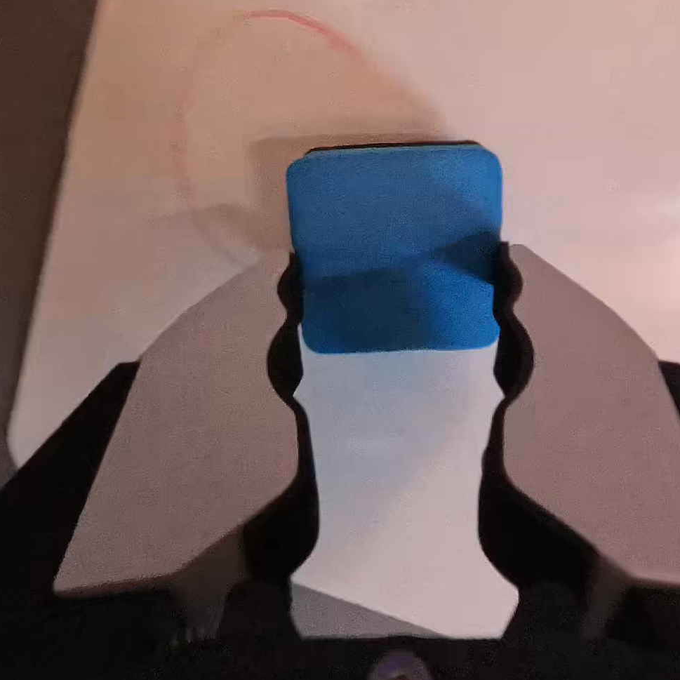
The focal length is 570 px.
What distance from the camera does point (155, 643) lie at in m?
0.064

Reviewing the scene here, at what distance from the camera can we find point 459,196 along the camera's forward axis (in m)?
0.126

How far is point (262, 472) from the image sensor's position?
7.7 cm

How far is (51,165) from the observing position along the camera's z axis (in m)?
0.176

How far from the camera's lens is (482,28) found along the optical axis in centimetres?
14.1

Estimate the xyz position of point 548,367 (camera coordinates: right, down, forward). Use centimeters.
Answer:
(3.4, 0.4, 8.9)

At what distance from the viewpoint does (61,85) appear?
0.167m

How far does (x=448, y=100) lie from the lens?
149mm

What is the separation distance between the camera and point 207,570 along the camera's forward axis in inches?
2.68

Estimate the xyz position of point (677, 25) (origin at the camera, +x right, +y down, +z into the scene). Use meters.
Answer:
(0.088, -0.082, 0.131)

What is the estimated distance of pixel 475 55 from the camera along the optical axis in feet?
0.470
